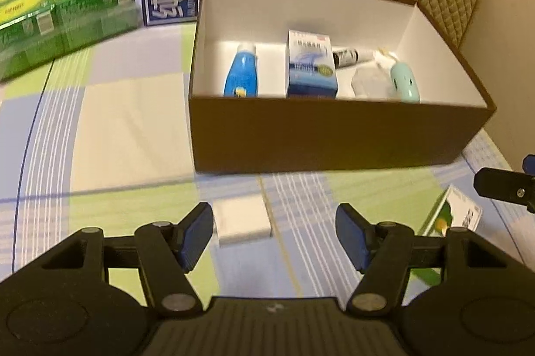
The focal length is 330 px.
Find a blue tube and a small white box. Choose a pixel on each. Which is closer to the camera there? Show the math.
Blue tube: pixel (242, 72), depth ≈ 43.2 cm
Small white box: pixel (242, 222), depth ≈ 29.5 cm
Compare the depths: 29.5 < 43.2
Closer: small white box
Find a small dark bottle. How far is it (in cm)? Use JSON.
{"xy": [346, 57], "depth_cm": 48.8}
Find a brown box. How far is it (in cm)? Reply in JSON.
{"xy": [326, 137], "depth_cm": 31.8}
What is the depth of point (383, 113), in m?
0.298
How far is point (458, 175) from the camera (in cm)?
39.7
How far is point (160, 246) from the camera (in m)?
0.083
